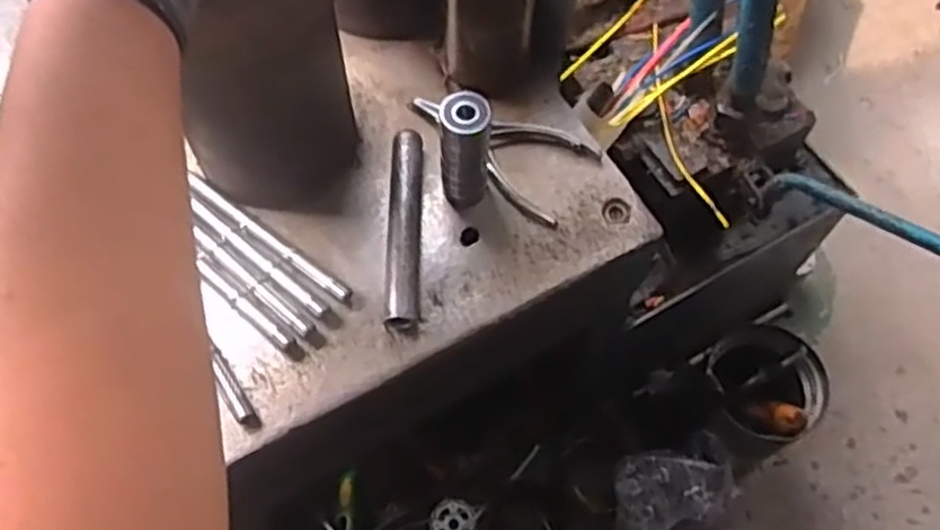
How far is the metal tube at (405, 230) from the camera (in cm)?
53.3
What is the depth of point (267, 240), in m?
0.52
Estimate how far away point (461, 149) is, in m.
0.50
